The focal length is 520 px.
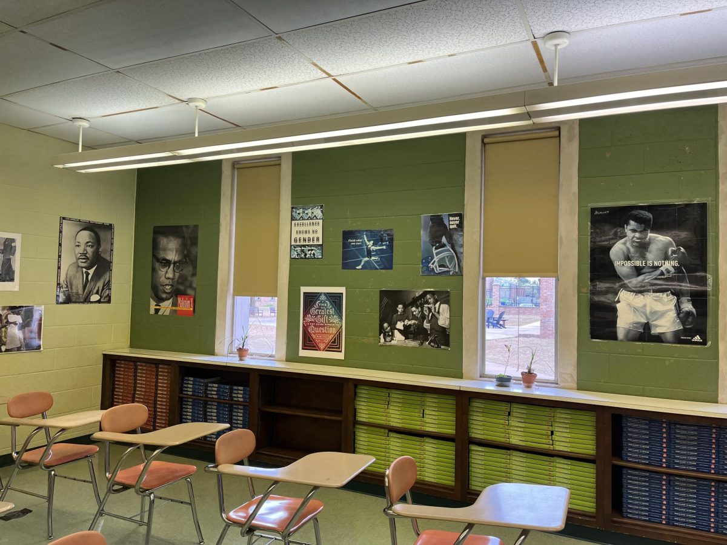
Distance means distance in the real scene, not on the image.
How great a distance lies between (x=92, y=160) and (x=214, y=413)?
259 cm

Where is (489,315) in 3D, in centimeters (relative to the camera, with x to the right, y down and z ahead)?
(107, 36, 442)

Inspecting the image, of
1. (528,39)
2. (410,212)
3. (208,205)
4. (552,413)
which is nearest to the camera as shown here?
(528,39)

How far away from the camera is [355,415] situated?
4.48m

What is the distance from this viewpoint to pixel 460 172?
4.45 meters

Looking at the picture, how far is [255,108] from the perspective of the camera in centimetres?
430

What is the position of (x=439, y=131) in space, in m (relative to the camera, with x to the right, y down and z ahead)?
(0.47, -0.88, 3.24)

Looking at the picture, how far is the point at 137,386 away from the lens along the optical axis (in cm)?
554

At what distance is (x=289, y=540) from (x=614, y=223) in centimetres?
311

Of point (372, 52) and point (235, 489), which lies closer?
point (372, 52)

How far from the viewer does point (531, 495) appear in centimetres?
242

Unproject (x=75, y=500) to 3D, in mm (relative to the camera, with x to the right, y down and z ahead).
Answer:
(-2266, 1794, 4102)

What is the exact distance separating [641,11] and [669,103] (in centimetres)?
50

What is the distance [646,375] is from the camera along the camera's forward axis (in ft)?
12.4

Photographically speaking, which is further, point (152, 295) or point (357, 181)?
point (152, 295)

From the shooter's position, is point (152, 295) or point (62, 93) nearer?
point (62, 93)

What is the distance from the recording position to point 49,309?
518 centimetres

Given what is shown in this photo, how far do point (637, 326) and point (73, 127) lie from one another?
5.17 meters

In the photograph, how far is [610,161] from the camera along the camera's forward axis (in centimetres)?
394

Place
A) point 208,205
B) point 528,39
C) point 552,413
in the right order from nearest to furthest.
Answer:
point 528,39 < point 552,413 < point 208,205

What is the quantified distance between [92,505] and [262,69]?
137 inches

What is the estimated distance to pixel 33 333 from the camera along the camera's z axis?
5027mm

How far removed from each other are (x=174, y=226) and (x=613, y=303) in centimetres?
448
